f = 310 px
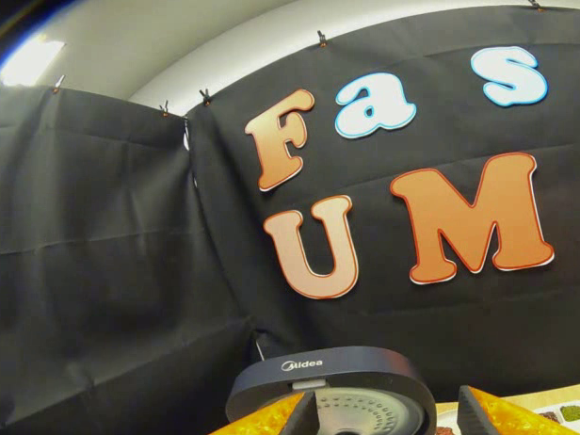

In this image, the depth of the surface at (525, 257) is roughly 20.4 inches.
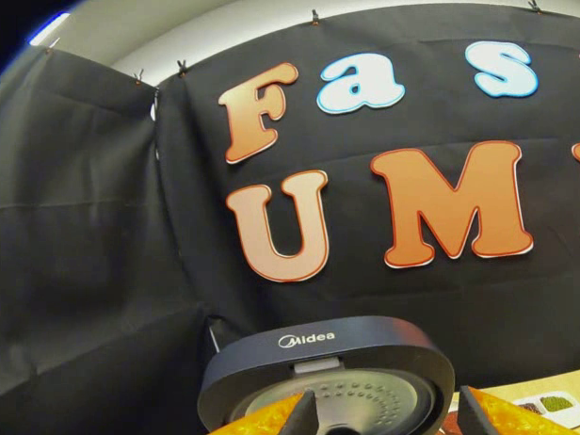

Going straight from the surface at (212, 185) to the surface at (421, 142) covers 26.1 inches.
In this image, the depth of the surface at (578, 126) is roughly 18.1 inches.
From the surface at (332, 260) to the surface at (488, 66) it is 29.0 inches.
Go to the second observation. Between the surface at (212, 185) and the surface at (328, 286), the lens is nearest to the surface at (328, 286).
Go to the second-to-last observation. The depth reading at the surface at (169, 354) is 29.6 inches.
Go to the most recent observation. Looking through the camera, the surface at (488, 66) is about 23.1 inches away.
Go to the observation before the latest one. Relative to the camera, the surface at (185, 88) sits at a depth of 54.1 inches.
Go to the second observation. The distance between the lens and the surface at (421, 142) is 25.8 inches.
